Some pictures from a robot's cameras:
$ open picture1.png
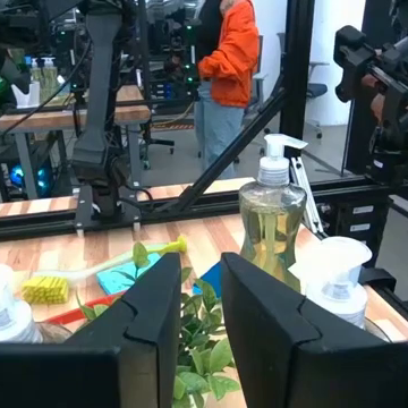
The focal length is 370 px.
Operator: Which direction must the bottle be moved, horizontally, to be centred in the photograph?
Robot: Left.
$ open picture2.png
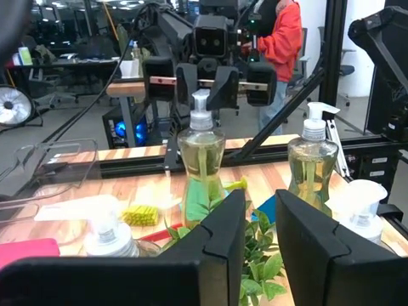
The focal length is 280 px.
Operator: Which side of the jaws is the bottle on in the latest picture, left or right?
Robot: Right.
